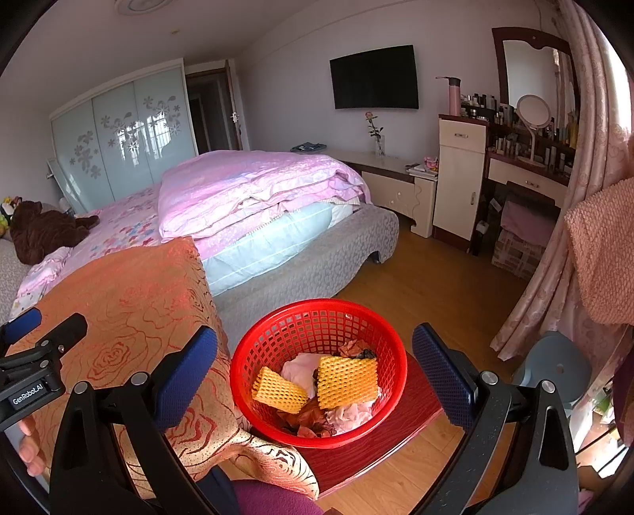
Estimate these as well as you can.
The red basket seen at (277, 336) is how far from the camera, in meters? About 0.337 meters.
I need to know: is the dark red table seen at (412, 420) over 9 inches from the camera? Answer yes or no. Yes.
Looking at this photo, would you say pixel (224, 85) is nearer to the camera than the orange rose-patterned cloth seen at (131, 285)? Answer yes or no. No.
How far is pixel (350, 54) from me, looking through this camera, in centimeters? About 156.2 centimeters.
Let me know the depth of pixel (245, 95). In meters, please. About 3.259 meters.
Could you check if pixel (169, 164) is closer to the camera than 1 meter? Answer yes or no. No.
